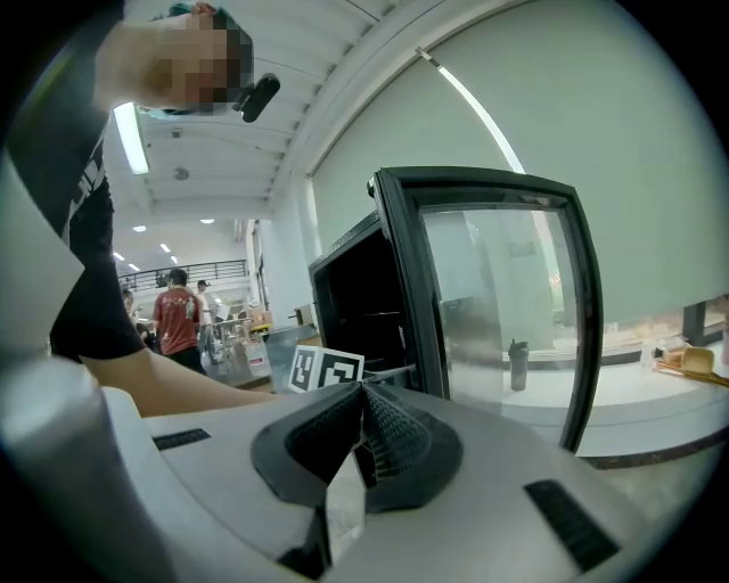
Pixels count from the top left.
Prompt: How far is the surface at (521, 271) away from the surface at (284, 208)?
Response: approx. 266cm

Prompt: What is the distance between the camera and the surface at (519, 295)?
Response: approx. 21cm

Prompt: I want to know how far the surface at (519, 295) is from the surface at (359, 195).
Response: approx. 141cm

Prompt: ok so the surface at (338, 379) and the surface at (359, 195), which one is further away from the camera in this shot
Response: the surface at (359, 195)

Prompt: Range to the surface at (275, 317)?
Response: approx. 335cm

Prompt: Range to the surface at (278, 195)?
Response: approx. 227cm

